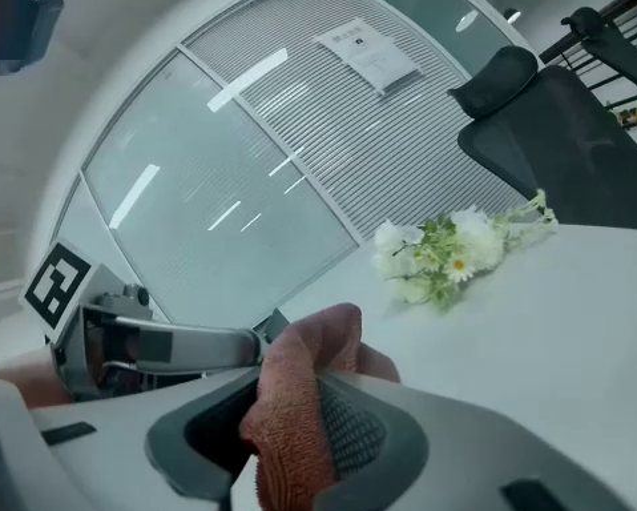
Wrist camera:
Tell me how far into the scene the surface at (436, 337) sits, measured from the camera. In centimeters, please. 19.2
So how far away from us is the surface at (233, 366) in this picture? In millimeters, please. 103
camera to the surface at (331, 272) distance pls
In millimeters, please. 832
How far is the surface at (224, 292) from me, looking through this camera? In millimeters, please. 924
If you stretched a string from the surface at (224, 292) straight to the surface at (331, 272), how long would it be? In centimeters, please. 54.7
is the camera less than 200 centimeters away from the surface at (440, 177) Yes
